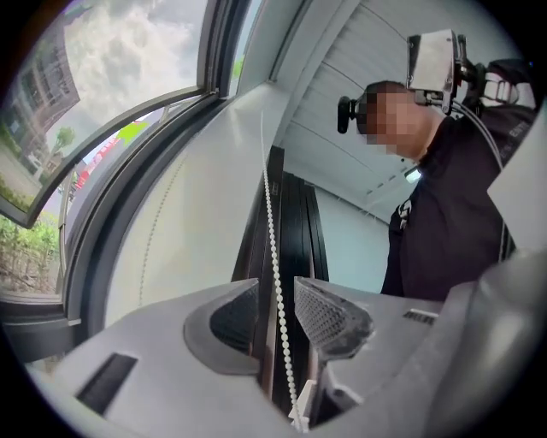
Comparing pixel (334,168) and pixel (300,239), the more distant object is pixel (334,168).
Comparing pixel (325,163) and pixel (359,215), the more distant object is pixel (359,215).
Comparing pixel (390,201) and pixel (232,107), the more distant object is pixel (390,201).
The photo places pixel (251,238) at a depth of 0.3 m.
